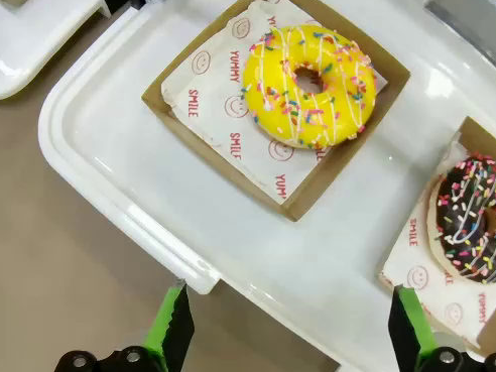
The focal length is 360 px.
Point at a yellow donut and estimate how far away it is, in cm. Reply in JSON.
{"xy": [303, 120], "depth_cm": 22.7}
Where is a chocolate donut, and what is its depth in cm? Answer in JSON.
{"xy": [478, 207], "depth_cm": 22.5}
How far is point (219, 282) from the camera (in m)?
0.245
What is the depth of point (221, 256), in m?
0.239
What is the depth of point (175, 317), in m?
0.120
